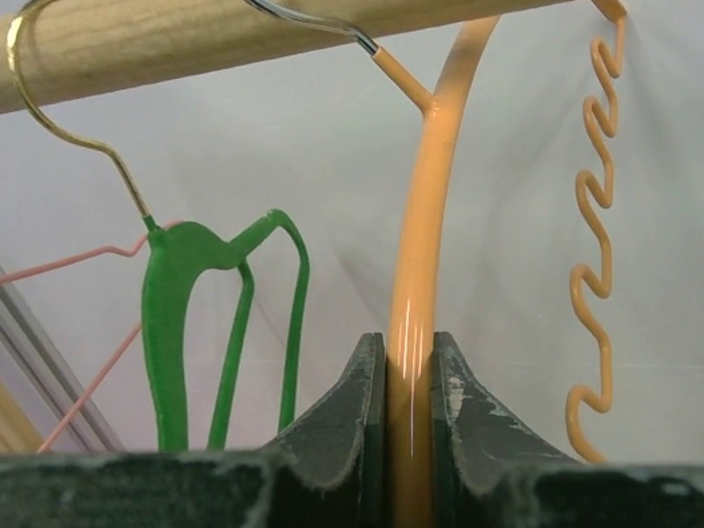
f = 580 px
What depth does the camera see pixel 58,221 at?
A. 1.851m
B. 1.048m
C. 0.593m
C. 0.593m
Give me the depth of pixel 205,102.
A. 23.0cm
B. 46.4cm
B. 46.4cm
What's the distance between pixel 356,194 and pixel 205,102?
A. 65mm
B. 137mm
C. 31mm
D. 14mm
B. 137mm
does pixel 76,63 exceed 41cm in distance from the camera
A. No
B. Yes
A. No
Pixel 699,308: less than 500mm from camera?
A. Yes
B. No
A. Yes
